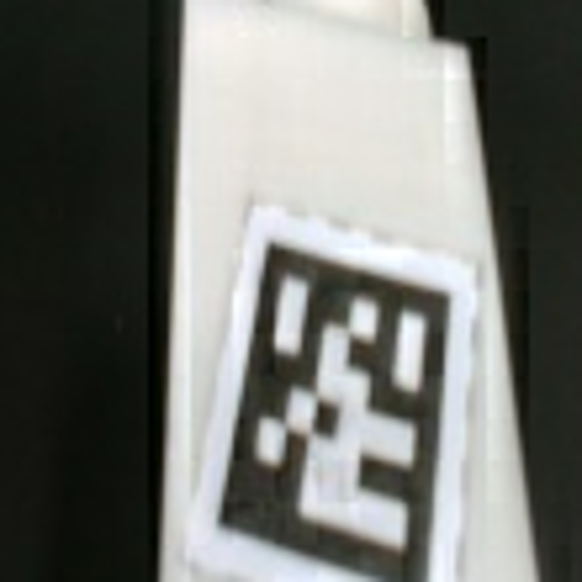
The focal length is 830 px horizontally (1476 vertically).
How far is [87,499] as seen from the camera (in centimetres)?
11.9

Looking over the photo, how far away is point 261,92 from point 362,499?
0.032 metres

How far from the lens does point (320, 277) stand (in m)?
0.088

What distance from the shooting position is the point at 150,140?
14.3cm

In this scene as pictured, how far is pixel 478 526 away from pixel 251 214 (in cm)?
3.1

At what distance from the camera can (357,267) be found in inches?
3.46

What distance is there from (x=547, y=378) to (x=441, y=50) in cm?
4.0

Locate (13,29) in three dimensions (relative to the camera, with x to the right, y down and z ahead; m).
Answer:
(-0.050, -0.027, 0.153)

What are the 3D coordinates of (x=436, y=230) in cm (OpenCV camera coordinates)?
(1.6, -0.4, 8.9)

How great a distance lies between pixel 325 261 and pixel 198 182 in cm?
1.6

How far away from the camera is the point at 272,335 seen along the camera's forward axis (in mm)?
85

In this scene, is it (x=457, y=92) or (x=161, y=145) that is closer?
(x=457, y=92)

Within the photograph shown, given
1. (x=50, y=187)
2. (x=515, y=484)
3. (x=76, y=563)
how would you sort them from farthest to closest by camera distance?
(x=50, y=187), (x=76, y=563), (x=515, y=484)

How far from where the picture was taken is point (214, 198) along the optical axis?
0.302 ft

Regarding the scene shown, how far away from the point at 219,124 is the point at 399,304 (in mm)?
24

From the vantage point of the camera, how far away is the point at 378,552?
0.076 m

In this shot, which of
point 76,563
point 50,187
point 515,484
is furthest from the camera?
point 50,187

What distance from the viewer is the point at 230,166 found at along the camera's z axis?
94 millimetres

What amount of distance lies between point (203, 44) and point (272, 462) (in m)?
0.034

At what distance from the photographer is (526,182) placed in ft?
0.449

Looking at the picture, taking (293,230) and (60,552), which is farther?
(60,552)

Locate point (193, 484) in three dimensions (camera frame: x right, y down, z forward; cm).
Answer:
(-0.9, 1.0, 8.0)
